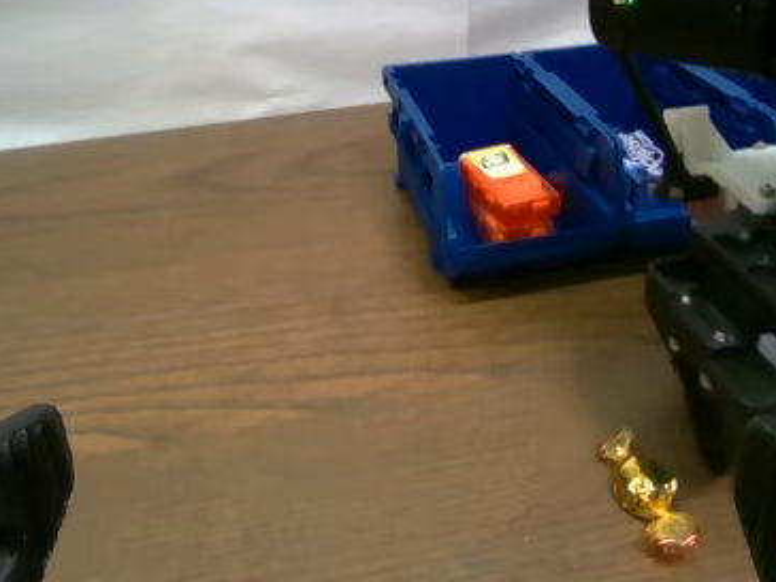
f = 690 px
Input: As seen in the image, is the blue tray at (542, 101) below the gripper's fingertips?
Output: No
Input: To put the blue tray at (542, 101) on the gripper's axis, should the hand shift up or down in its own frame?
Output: Down
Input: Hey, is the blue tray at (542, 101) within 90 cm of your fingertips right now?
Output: Yes
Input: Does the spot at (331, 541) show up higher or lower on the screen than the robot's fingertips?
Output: Lower
